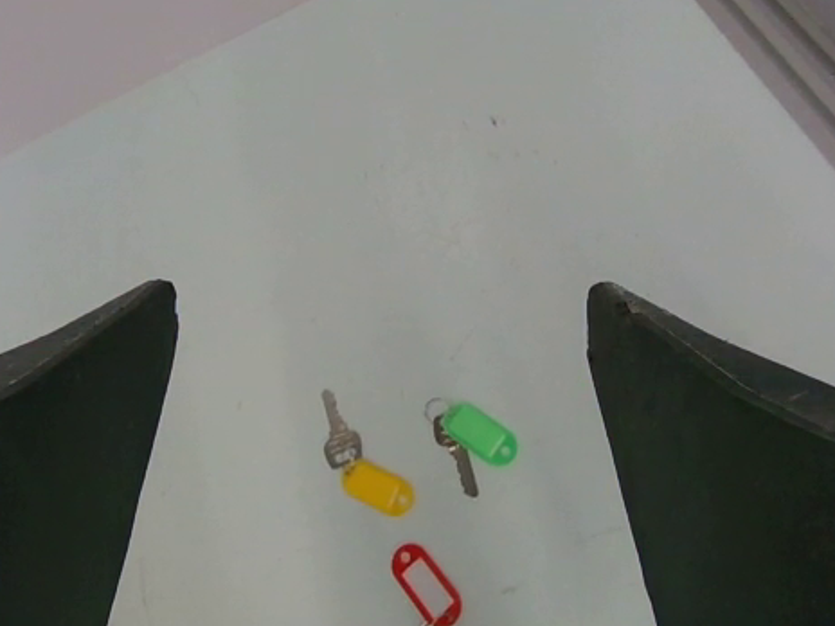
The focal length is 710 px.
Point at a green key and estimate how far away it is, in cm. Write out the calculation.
Pixel: (470, 425)
Edges: (446, 410), (514, 457)
Size in pixels = sqrt((514 - 446)^2 + (457 - 410)^2) = 83 px
Real size ≈ 4.8 cm
Distance = focal length * real size / size in pixels = 710 * 4.8 / 83 = 41.1 cm
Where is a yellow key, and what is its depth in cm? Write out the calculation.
Pixel: (366, 482)
Edges: (344, 471), (410, 504)
Size in pixels = sqrt((410 - 344)^2 + (504 - 471)^2) = 74 px
Real size ≈ 4.6 cm
Distance = focal length * real size / size in pixels = 710 * 4.6 / 74 = 44.1 cm
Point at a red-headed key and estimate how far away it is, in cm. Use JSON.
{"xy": [430, 590], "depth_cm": 38.4}
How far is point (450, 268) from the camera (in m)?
0.48
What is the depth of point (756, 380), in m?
0.09
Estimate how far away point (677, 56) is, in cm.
50.4
